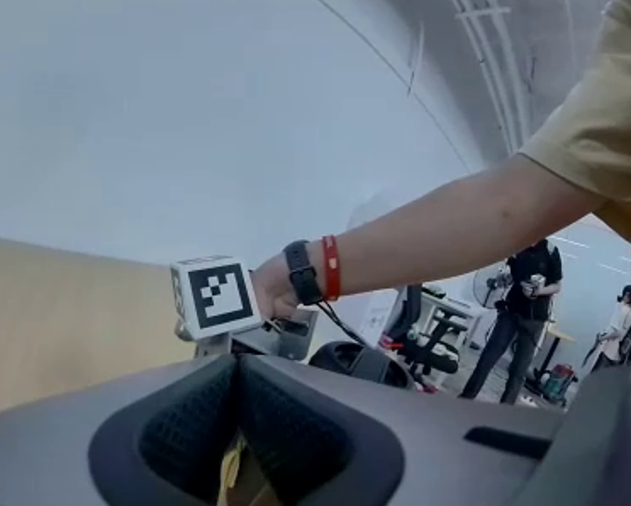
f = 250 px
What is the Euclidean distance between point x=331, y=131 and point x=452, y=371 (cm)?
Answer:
About 226 centimeters
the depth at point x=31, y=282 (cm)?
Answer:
About 37 centimeters
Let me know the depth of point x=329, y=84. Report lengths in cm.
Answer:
About 133 centimeters
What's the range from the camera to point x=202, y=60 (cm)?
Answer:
About 81 centimeters
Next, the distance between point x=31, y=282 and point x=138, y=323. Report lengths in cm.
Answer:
About 30 centimeters
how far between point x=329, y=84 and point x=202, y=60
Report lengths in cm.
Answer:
About 78 centimeters
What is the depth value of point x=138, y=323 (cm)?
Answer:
About 46 centimeters
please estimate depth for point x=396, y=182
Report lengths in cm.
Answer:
About 206 centimeters
